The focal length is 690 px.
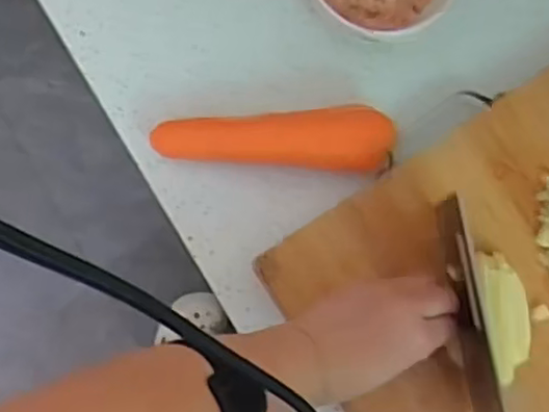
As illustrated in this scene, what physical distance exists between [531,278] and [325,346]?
185mm

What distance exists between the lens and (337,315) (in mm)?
449

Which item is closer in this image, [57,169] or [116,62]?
[116,62]

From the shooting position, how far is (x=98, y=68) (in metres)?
0.540

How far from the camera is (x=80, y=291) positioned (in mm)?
1220

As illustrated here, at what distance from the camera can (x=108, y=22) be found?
54.5cm

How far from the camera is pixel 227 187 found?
21.12 inches

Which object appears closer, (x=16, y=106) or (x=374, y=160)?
(x=374, y=160)

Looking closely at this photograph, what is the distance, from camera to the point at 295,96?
0.563 meters

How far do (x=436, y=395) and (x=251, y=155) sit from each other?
0.224 metres

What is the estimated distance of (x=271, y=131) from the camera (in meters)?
0.506

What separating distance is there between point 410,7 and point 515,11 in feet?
0.353

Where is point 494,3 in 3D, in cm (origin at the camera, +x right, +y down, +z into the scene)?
(18.1, -16.7, 58.1)

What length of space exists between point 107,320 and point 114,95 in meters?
0.788

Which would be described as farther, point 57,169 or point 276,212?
point 57,169

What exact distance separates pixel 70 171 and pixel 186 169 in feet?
2.459

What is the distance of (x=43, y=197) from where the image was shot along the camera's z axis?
1277 mm

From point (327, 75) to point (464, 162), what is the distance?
0.128 meters

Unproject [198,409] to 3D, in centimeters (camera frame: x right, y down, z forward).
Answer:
(-3.5, 9.3, 31.7)

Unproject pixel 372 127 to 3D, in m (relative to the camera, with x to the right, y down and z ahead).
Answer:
(0.071, -0.057, 0.504)

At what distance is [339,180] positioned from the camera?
1.760 ft
